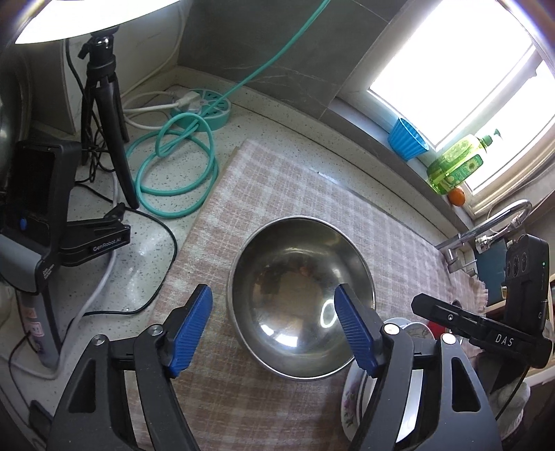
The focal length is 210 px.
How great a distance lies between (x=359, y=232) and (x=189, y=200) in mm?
263

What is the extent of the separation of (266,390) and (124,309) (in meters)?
0.178

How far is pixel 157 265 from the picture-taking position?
220 millimetres

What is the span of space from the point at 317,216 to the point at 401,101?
1.516ft

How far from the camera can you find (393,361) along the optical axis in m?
0.055

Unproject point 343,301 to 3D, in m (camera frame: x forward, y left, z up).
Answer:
(0.103, -0.036, -0.037)

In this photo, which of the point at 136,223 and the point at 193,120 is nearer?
the point at 136,223

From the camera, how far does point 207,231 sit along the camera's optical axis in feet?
0.744

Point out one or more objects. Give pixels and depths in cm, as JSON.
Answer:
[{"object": "pink checked cloth", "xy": [295, 180], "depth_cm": 32.0}, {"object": "round steel bowl", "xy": [301, 298], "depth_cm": 19.3}]

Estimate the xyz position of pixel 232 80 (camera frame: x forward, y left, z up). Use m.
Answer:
(0.372, 0.089, 0.325)

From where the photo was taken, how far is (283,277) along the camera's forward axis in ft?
0.634

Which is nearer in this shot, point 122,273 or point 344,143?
point 122,273

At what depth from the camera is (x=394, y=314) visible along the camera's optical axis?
0.934 feet

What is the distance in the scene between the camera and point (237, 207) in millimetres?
258

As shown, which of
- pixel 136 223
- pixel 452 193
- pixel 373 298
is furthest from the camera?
pixel 452 193

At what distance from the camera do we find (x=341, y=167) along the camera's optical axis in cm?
44.9

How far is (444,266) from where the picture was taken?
426 mm

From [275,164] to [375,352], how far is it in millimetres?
297
